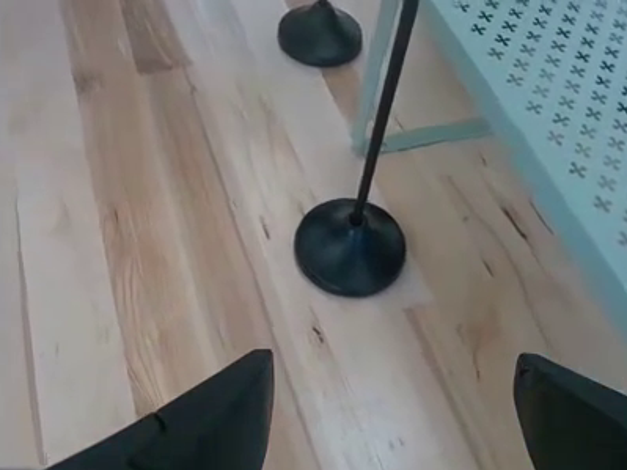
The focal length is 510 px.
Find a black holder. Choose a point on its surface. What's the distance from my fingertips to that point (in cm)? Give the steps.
Where the fingertips would meet: pixel (396, 372), depth ≈ 10.9 cm
Black holder: pixel (318, 29), depth ≈ 39.2 cm
Forward = object depth − fingertip depth = 39.2 − 10.9 = 28.3 cm
Right of the fingertips ≈ -3.3 cm
Down from the fingertips ≈ -21.6 cm
Distance = √(forward² + right² + down²) = √(28.3² + (-3.3)² + (-21.6)²) = 35.8 cm
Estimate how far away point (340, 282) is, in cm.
29.1
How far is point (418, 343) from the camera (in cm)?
28.7
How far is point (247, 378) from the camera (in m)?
0.091
